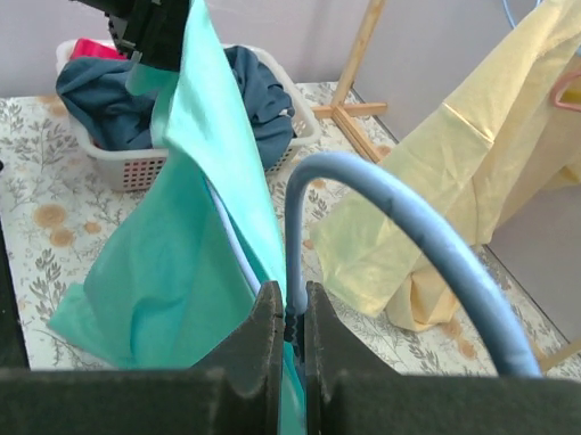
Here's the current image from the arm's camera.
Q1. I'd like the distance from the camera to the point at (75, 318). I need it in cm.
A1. 49.1

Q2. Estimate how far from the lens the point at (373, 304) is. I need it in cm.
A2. 43.9

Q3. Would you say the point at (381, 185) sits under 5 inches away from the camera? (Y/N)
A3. Y

